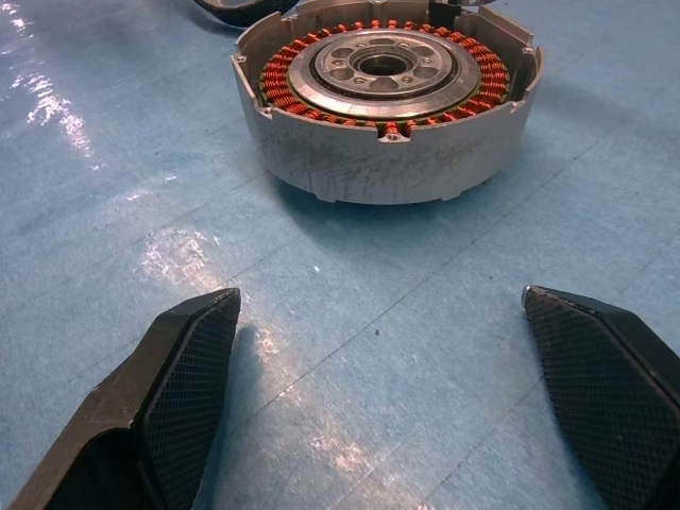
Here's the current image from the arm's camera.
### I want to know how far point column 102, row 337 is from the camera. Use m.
0.110m.

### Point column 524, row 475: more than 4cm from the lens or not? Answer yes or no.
Yes.

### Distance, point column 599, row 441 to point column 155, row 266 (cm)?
11.6cm.

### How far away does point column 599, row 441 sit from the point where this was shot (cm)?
7.2cm.

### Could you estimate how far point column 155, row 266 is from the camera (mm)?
124mm.

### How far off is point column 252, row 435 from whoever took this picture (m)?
0.093m.

